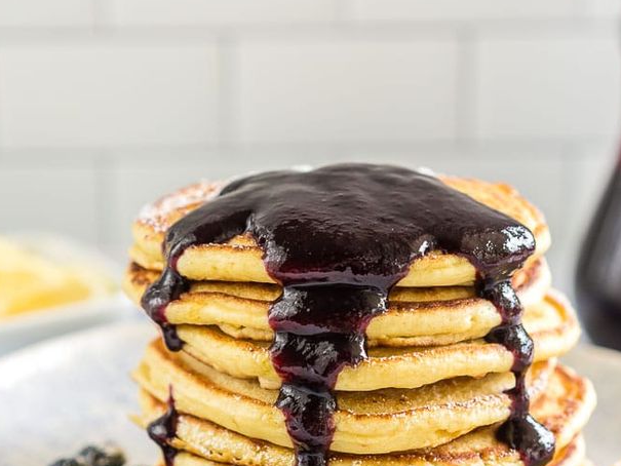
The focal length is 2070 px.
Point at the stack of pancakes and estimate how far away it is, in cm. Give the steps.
Position in the image: (381, 419)
Endpoints: (136, 372), (588, 463)
Size in the image = √((588 − 136)² + (463 − 372)²) = 461 px
Physical size ≈ 11.2 cm
Depth = focal length × physical size ÷ size in the image = 2070 × 11.2 ÷ 461 = 50.3 cm
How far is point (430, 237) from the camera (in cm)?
49.4
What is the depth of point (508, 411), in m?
0.508
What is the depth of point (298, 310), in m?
0.484
